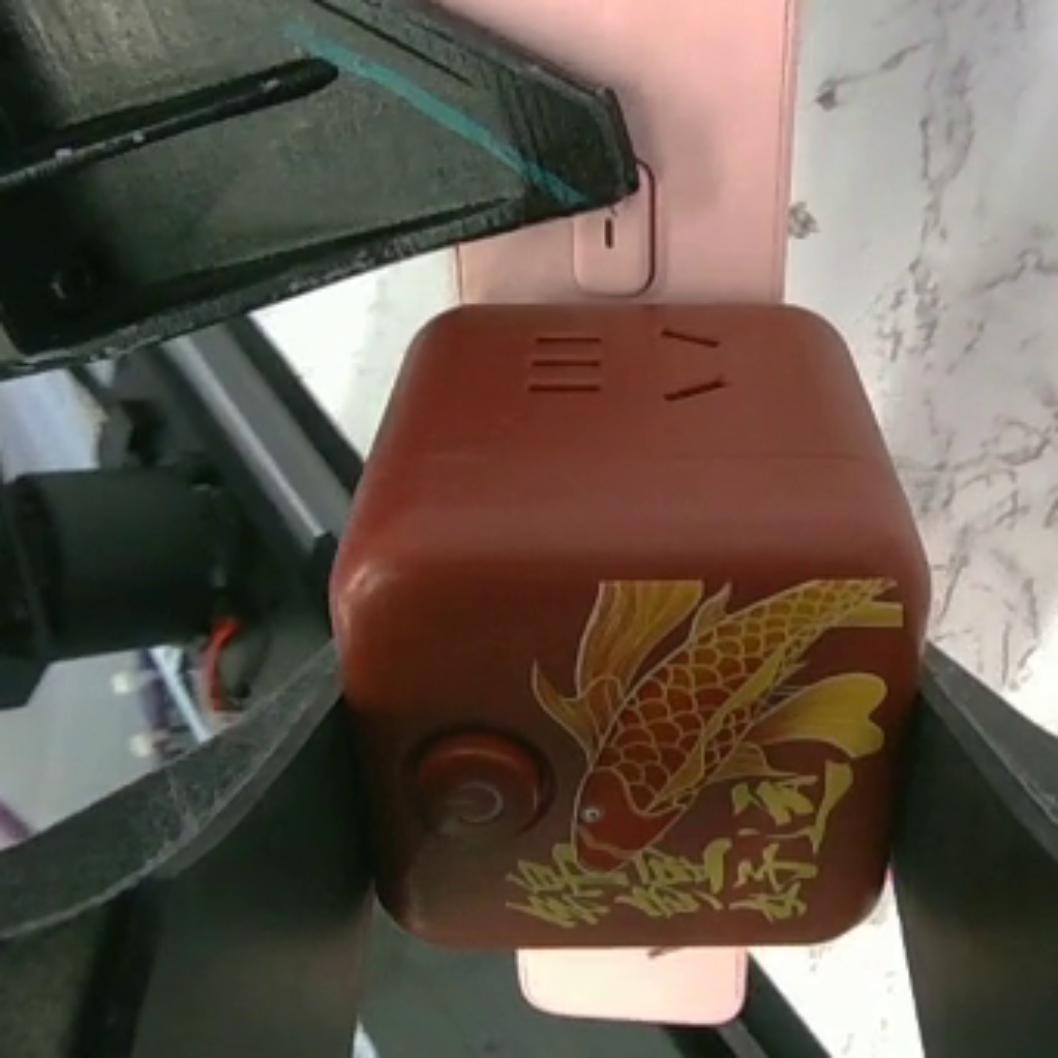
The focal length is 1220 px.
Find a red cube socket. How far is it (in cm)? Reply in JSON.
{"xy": [631, 587], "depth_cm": 11.0}
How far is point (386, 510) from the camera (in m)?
0.113
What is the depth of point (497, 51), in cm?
13.8
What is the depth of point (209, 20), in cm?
13.8
